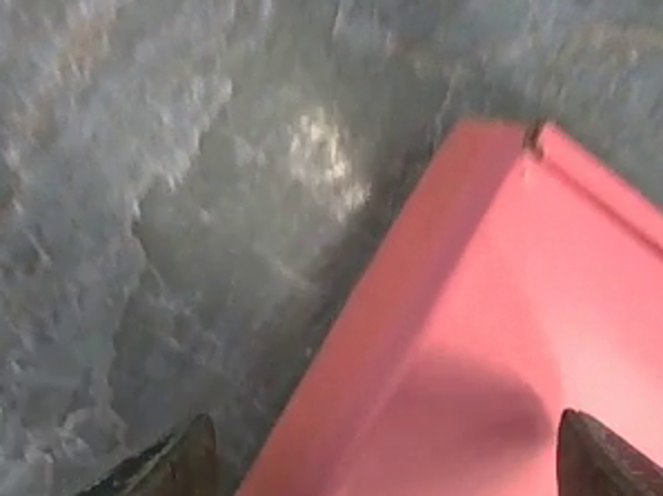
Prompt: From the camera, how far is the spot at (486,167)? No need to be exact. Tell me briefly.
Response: The estimated depth of the spot at (486,167) from the camera is 15 cm.

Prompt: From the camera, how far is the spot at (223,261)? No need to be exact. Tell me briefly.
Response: The estimated depth of the spot at (223,261) from the camera is 16 cm.

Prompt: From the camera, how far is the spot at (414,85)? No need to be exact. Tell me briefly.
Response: The estimated depth of the spot at (414,85) from the camera is 16 cm.

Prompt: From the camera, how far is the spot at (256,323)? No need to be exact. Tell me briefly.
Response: The estimated depth of the spot at (256,323) from the camera is 16 cm.

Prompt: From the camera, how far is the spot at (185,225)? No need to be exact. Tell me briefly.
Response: The estimated depth of the spot at (185,225) from the camera is 15 cm.

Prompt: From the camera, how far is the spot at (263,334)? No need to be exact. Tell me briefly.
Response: The estimated depth of the spot at (263,334) from the camera is 16 cm.

